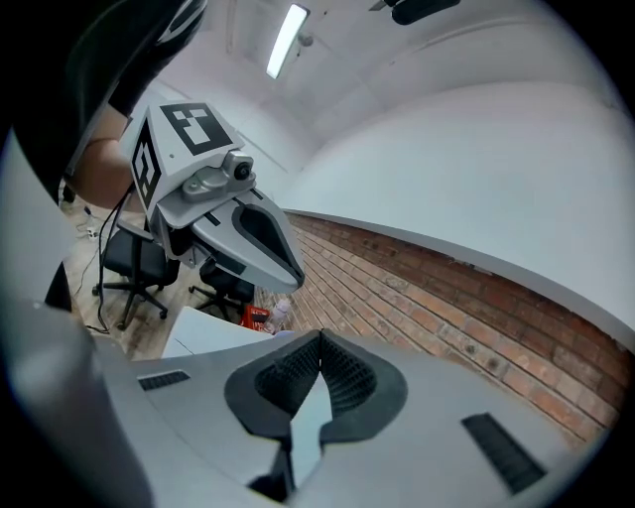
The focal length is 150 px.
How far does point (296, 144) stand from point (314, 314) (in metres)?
3.385

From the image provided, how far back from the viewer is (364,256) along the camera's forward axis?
0.822m

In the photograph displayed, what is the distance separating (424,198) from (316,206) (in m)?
0.934

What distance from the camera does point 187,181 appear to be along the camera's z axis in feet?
0.271

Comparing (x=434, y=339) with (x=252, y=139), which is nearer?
(x=434, y=339)

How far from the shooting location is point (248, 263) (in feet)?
0.343

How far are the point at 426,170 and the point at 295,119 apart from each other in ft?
11.020

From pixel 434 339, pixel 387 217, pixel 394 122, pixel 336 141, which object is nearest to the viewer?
pixel 434 339

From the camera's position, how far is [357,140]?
4.999 feet

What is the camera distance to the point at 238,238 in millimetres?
107

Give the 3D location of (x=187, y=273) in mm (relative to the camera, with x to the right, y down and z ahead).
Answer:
(-1927, 288, 1752)

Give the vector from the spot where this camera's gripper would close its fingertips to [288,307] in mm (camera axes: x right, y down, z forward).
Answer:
(-199, 300, 837)

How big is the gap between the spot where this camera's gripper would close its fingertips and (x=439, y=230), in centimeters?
53.8

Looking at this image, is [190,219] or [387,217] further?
[387,217]

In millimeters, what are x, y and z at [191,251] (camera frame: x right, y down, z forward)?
(-118, -2, 114)

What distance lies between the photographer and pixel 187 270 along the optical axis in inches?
71.00

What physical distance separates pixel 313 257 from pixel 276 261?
108.9 cm

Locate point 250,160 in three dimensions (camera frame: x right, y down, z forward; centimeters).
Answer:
(-6.3, -8.6, 11.7)

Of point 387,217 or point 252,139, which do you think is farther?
point 252,139

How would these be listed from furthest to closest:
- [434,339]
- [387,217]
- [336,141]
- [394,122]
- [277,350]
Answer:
[336,141] > [394,122] > [387,217] > [434,339] > [277,350]

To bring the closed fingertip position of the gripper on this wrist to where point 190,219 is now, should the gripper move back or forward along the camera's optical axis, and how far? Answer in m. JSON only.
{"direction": "back", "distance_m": 0.021}

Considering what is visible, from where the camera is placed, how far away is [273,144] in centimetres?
262.2

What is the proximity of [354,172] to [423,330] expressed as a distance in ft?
3.803

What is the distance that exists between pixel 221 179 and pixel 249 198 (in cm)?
3.7

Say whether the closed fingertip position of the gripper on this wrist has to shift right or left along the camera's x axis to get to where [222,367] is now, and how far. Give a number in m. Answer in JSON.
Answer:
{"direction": "left", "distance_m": 0.036}

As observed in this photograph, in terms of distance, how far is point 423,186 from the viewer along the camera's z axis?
0.555 metres

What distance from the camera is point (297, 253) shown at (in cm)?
16.0
